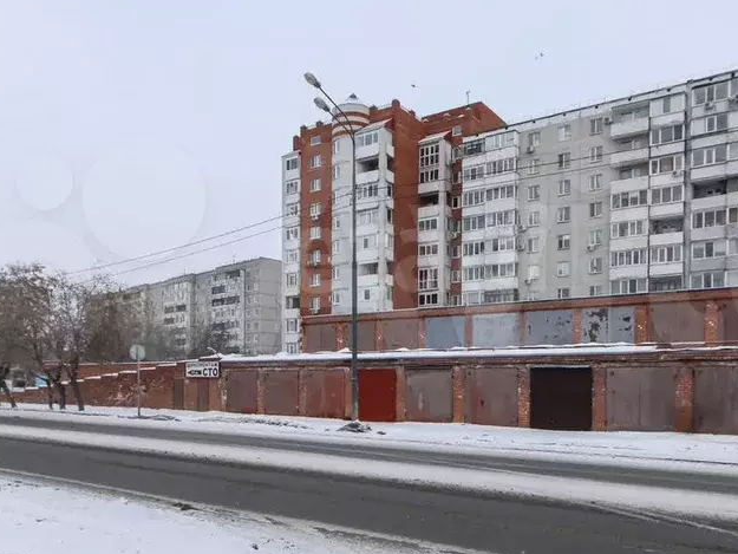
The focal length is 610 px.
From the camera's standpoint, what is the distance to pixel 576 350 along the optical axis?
22.7m

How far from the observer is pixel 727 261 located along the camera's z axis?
42.1 meters

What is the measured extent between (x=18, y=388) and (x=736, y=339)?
2157 inches

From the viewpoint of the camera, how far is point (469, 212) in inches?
2154

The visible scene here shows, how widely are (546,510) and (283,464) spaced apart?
256 inches

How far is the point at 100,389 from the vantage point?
42.5 m

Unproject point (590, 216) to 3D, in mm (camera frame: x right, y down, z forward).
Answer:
(19003, -5142, 50119)

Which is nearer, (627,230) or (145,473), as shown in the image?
(145,473)

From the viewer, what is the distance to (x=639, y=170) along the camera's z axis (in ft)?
155

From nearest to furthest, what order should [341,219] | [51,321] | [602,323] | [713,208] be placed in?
[602,323] → [51,321] → [713,208] → [341,219]

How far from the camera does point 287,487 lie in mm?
10935

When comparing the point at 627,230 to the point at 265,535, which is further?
the point at 627,230

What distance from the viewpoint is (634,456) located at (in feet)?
49.0

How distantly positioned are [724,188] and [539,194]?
48.7 feet

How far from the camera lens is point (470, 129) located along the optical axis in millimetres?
61708

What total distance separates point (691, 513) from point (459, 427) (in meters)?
16.3

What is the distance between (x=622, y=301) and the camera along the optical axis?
2793 centimetres

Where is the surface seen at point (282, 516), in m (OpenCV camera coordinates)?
(-1.19, 3.38, 8.79)

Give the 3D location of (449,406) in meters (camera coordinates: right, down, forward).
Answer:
(3.49, 5.53, 25.80)

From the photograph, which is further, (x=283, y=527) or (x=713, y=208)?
(x=713, y=208)

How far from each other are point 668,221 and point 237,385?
112ft

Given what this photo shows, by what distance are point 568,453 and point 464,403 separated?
9.51 meters

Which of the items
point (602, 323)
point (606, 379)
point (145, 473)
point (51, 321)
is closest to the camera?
point (145, 473)
